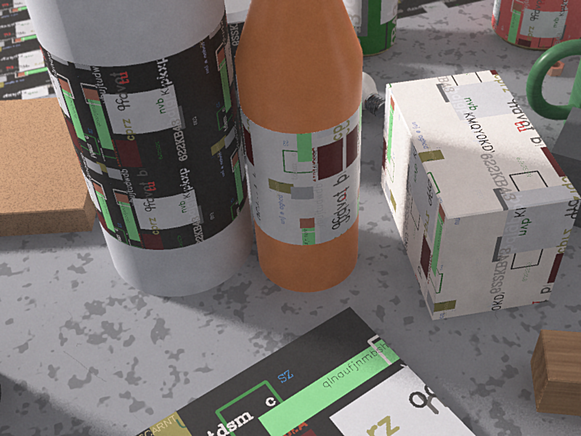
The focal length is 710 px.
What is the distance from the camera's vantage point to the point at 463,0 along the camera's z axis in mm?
2179

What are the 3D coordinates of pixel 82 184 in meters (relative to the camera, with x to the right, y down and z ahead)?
(-0.133, -0.022, 0.453)

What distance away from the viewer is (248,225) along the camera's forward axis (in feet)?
1.379

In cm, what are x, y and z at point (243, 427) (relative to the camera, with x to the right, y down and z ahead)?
(-2.2, 10.0, 33.6)

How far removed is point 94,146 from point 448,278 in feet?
0.620

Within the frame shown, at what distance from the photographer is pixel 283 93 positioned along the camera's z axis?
1.022ft

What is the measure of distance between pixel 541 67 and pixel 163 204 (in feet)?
0.846

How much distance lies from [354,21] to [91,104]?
29.3cm

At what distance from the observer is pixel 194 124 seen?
0.334 meters

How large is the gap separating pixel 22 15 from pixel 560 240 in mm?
2232

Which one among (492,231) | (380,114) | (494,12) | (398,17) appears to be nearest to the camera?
(492,231)

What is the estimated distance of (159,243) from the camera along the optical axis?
14.88 inches

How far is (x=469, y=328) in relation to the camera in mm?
384

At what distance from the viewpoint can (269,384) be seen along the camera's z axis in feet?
1.156

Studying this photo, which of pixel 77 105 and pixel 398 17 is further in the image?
pixel 398 17

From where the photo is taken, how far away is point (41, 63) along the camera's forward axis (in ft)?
6.692

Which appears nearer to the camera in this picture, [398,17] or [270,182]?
[270,182]
